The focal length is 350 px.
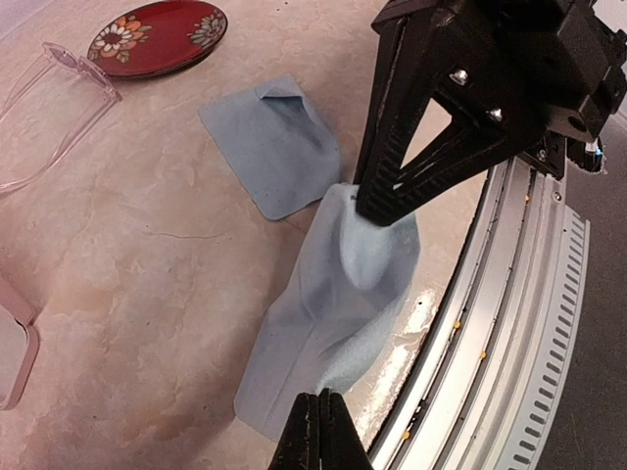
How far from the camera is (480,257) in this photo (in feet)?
0.842

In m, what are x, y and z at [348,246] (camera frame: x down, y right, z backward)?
(0.003, 0.011, -0.114)

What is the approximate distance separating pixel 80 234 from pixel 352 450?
246 mm

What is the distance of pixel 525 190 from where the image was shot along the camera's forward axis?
0.290 metres

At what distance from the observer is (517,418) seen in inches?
7.73

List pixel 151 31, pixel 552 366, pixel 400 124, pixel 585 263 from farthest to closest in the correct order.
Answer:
pixel 151 31 → pixel 585 263 → pixel 552 366 → pixel 400 124

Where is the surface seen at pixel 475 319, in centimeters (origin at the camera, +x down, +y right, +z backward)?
(6.1, 11.8, -22.9)

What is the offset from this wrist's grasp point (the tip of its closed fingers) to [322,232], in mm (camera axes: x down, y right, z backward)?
(-52, 2, -24)

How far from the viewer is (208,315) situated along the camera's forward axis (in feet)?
0.689

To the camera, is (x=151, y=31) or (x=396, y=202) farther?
(x=151, y=31)

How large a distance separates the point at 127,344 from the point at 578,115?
0.257 meters

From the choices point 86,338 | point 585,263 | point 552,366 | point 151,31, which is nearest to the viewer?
point 86,338

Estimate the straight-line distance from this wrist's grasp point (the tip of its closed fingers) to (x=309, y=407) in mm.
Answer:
13

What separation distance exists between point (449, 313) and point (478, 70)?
0.177 m

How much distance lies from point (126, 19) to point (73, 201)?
9.95 inches

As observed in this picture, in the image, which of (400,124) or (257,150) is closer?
(400,124)

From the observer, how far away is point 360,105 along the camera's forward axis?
12.04 inches

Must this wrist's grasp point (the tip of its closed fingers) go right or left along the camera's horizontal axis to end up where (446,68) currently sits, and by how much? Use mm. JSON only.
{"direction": "right", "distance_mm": 41}

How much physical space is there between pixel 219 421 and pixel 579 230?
356 mm

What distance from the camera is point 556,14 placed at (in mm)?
66

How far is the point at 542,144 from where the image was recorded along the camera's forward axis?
0.304 meters

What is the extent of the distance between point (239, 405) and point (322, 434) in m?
0.126

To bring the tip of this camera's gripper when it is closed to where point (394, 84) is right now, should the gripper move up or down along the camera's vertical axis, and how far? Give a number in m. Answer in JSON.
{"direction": "up", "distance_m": 0.102}

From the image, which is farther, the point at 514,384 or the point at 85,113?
the point at 85,113

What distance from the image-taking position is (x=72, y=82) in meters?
0.286

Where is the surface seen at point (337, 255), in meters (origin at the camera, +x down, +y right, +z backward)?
(0.006, 0.008, -0.114)

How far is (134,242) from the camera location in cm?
22.4
